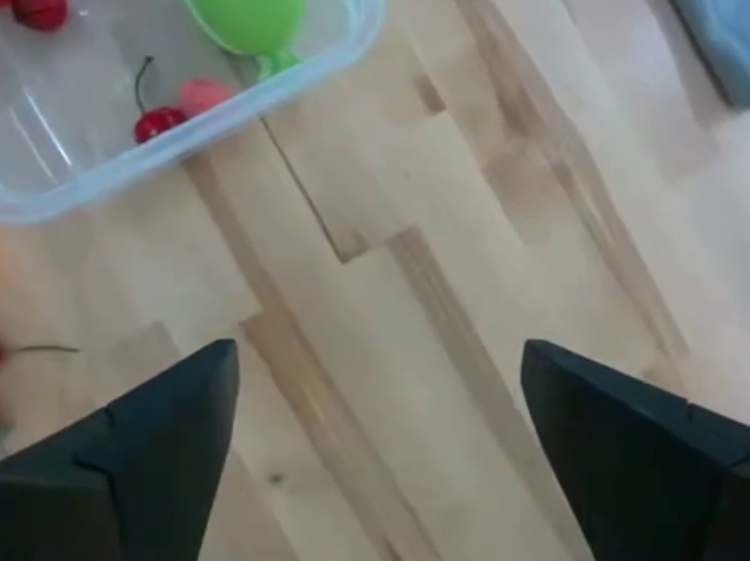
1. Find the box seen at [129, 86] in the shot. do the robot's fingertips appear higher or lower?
lower
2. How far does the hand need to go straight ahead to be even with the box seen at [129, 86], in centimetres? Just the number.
17
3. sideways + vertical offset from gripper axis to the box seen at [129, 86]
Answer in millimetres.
left 115; up 53
